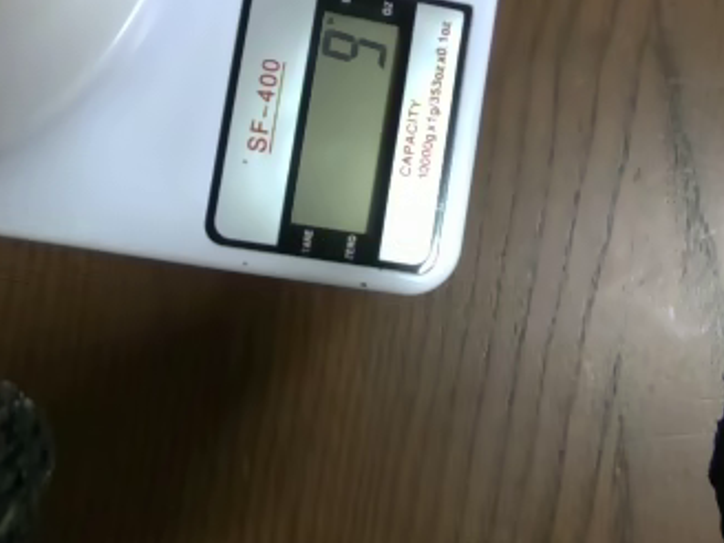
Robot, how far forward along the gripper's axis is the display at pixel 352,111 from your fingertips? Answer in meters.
0.093 meters
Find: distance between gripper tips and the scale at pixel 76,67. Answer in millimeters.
109 millimeters
